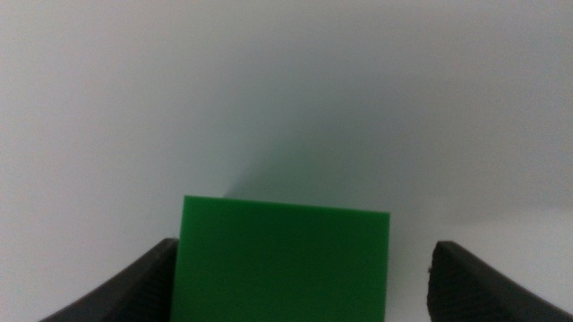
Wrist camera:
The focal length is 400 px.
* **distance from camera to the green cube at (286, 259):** 0.104m
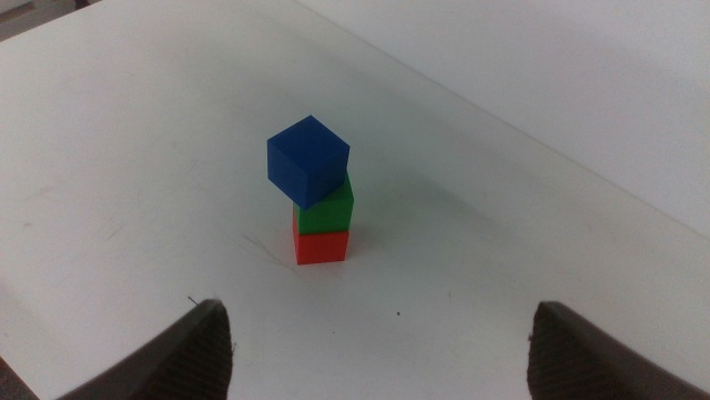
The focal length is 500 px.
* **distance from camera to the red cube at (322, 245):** 0.500m
